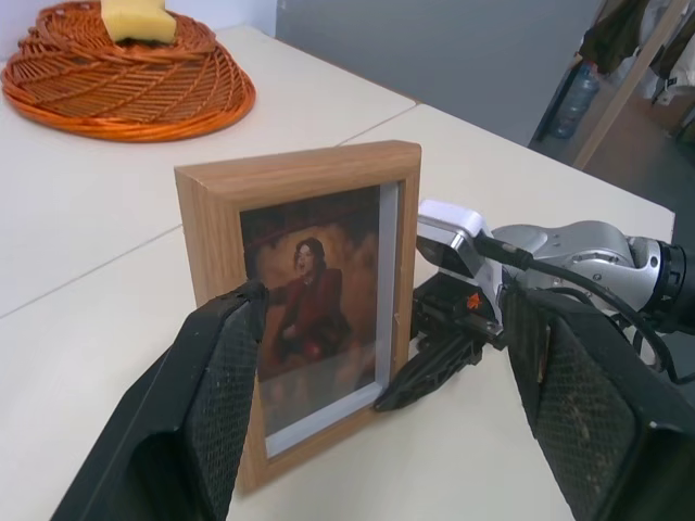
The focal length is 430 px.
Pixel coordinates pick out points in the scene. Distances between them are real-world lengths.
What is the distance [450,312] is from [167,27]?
1.446ft

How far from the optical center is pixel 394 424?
265mm

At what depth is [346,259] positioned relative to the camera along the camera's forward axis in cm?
20.6

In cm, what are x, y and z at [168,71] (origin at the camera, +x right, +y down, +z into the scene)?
(-19.2, -21.2, 46.2)

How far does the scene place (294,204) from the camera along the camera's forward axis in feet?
0.56

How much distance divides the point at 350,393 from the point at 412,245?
93 millimetres

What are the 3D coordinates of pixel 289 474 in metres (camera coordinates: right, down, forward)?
(-0.030, 0.115, 0.233)

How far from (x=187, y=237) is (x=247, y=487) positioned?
138mm

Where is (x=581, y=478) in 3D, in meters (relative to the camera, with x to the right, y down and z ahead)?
(0.038, 0.034, 0.068)

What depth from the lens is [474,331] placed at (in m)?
0.26

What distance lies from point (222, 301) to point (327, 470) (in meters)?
0.18

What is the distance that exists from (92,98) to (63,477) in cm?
37.2

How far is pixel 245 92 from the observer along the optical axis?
551 millimetres

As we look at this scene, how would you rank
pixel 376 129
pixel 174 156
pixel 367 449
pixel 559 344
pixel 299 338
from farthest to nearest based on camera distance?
pixel 376 129, pixel 174 156, pixel 367 449, pixel 299 338, pixel 559 344

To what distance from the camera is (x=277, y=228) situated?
17.0 centimetres

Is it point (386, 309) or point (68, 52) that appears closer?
point (386, 309)

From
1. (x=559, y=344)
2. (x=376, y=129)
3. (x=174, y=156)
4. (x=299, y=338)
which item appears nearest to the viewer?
(x=559, y=344)

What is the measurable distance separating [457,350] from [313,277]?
4.53 inches

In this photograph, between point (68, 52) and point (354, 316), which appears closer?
point (354, 316)

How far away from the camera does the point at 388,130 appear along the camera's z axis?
580mm

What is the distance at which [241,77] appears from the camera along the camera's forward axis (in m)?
0.56

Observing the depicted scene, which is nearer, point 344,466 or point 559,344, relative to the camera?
point 559,344

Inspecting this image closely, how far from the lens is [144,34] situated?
0.46m
